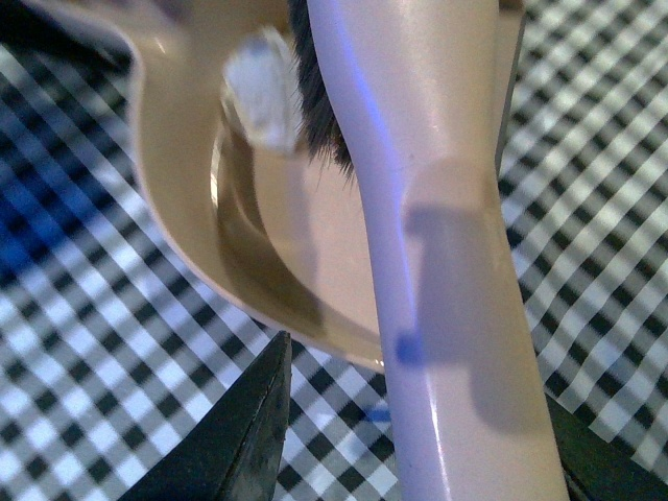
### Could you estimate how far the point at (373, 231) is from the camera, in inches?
3.3

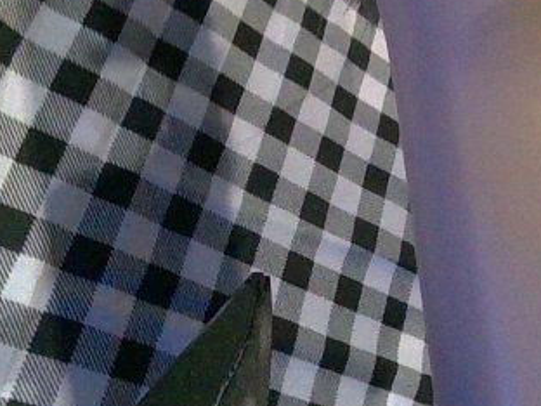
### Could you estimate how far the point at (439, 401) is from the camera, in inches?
2.9

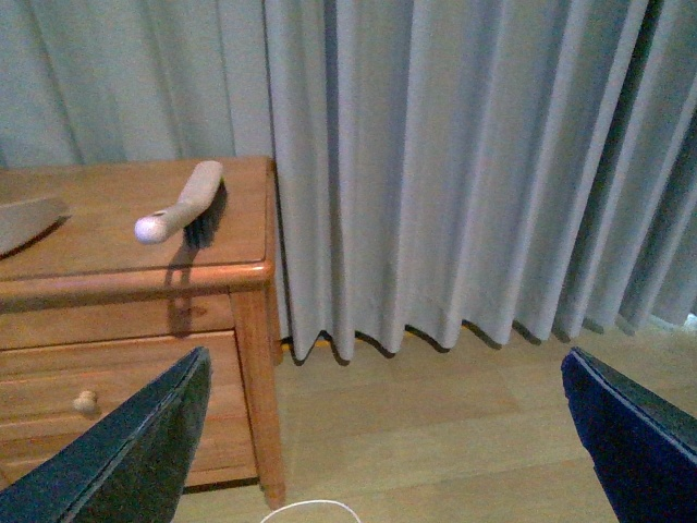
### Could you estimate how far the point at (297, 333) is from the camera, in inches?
40.2

